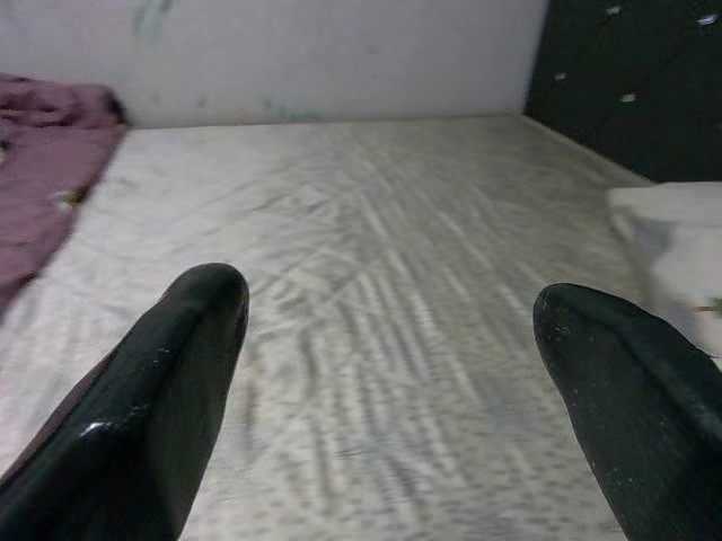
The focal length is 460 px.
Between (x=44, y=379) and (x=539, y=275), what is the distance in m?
0.70

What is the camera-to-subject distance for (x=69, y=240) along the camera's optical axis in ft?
2.54

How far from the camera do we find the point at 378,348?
0.59m

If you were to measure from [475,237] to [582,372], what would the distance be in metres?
0.77

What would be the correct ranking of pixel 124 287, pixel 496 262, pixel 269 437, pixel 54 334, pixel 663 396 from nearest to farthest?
pixel 663 396, pixel 269 437, pixel 54 334, pixel 124 287, pixel 496 262

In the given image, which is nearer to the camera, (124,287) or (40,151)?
(124,287)

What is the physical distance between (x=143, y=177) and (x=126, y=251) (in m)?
0.30

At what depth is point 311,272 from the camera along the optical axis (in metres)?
0.72

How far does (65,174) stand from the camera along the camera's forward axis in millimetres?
918

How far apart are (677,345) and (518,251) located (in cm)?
76.8

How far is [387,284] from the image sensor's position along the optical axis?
2.300ft

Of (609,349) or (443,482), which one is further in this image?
(443,482)

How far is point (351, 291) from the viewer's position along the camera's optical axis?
0.68 m

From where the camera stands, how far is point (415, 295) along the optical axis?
26.77 inches

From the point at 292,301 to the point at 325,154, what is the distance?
1.898 ft

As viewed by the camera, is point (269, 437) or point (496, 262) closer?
point (269, 437)

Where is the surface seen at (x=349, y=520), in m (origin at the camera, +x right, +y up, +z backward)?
(-0.013, -0.222, -0.408)

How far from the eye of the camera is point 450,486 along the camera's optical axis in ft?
1.44

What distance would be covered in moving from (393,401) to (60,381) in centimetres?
38.2

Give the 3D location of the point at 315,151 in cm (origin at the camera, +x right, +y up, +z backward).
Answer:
(-12.1, 30.0, -115.3)

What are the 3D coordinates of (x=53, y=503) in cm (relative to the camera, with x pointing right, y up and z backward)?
(-3.4, -2.5, -5.0)

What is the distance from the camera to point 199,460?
8.0 centimetres

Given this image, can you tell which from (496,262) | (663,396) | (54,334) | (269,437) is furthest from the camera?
(496,262)
